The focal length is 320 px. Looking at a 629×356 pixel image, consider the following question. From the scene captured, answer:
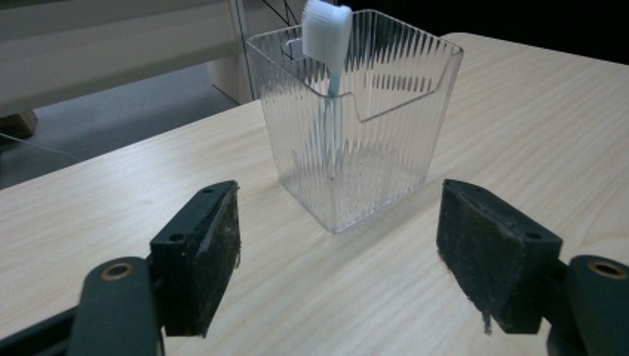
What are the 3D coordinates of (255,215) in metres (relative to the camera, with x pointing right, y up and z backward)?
(-0.045, -0.028, -0.245)

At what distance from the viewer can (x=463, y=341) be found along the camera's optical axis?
166 mm

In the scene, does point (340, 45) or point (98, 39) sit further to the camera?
point (98, 39)

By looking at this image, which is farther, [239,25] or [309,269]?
[239,25]

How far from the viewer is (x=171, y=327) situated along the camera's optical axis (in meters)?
0.071

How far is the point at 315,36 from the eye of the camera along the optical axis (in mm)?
120

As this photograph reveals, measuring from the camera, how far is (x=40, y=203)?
269 millimetres

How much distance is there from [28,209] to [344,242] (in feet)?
0.852

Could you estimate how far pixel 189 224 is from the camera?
7.2 cm

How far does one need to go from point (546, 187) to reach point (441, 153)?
0.279 feet

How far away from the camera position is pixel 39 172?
57.14 inches

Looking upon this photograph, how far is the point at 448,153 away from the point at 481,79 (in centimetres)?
18.6

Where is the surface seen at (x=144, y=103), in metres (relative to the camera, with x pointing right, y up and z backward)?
(-1.016, 0.451, -1.916)

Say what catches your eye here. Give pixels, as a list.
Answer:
- box [356,111]

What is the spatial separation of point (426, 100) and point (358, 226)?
0.097 metres

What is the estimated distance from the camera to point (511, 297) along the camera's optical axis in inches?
2.73

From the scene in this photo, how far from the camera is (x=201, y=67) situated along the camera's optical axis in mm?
2245

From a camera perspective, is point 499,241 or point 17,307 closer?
point 499,241
